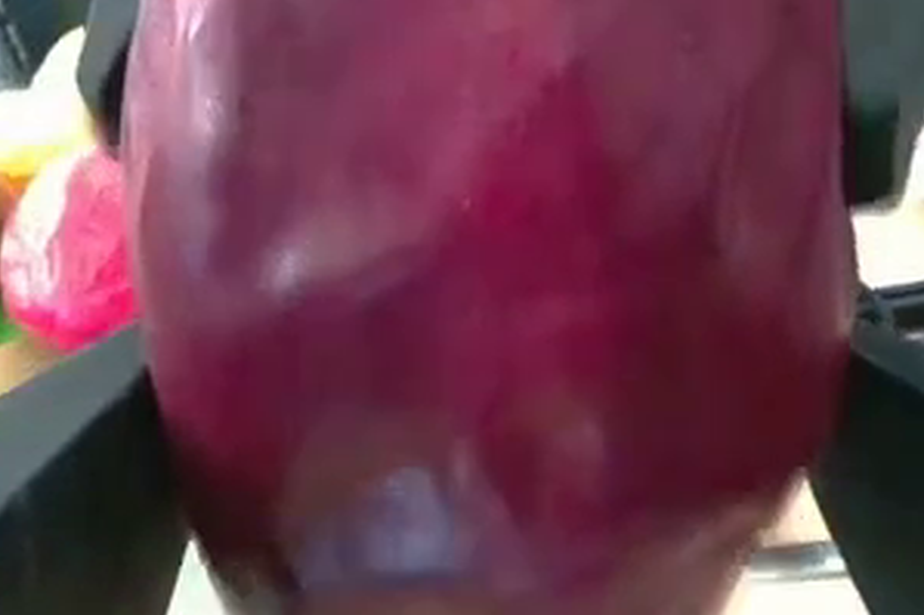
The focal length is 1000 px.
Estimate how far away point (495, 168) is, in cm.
6.4
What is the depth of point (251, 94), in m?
0.066
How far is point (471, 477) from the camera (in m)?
0.066
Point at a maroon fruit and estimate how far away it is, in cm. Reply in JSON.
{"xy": [499, 279], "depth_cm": 6.4}
